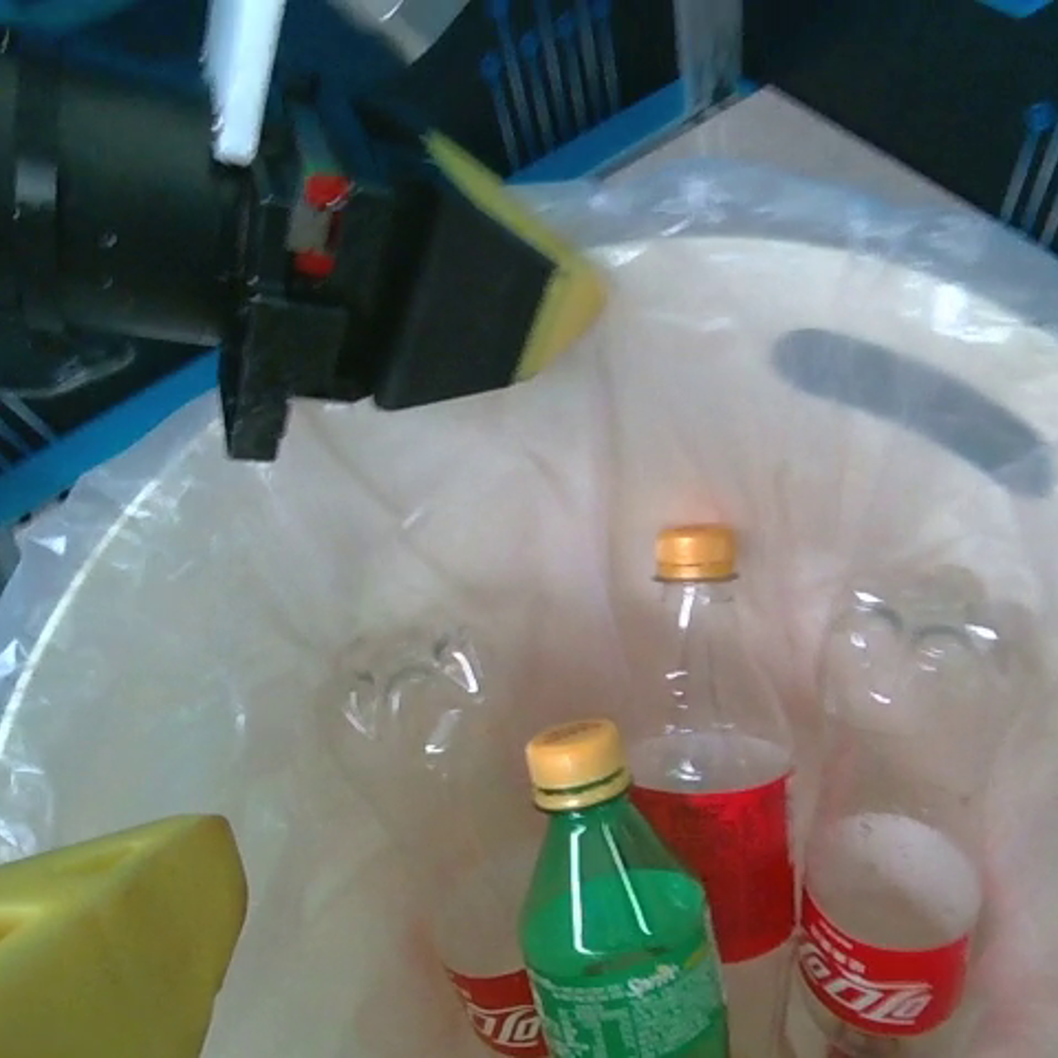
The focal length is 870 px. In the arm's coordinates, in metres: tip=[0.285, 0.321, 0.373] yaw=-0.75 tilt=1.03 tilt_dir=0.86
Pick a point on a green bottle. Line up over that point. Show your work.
Green bottle: pixel (607, 926)
Spot straight below the gripper: (704, 1002)
Offset right in the image: about -0.028 m
Offset up in the image: about 0.019 m
Image right, in the arm's axes = (cos(yaw), sin(yaw)) = (cos(-0.75), sin(-0.75)) = (0.732, -0.682)
Image up, in the arm's axes = (-sin(yaw), cos(yaw)) = (0.682, 0.732)
Move = offset right * image right + offset up * image up = -0.028 * (0.732, -0.682) + 0.019 * (0.682, 0.732) = (-0.008, 0.033) m
Target = tip + move = (0.285, 0.321) + (-0.008, 0.033) = (0.277, 0.354) m
Distance to move = sqrt((-0.008)^2 + 0.033^2) = 0.034 m
Lined up to begin with (within 0.02 m)? 0.034 >= 0.02, so no
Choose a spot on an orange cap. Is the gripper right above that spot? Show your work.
Orange cap: pixel (697, 554)
Spot straight below the gripper: (704, 1002)
Offset right in the image: about 0.005 m
Offset up in the image: about 0.148 m
Image right, in the arm's axes = (cos(yaw), sin(yaw)) = (cos(-0.75), sin(-0.75)) = (0.732, -0.682)
Image up, in the arm's axes = (-sin(yaw), cos(yaw)) = (0.682, 0.732)
Move = offset right * image right + offset up * image up = 0.005 * (0.732, -0.682) + 0.148 * (0.682, 0.732) = (0.105, 0.105) m
Target = tip + move = (0.285, 0.321) + (0.105, 0.105) = (0.390, 0.426) m
Distance to move = sqrt(0.105^2 + 0.105^2) = 0.148 m
Lined up (within 0.02 m)? 0.148 >= 0.02, so no
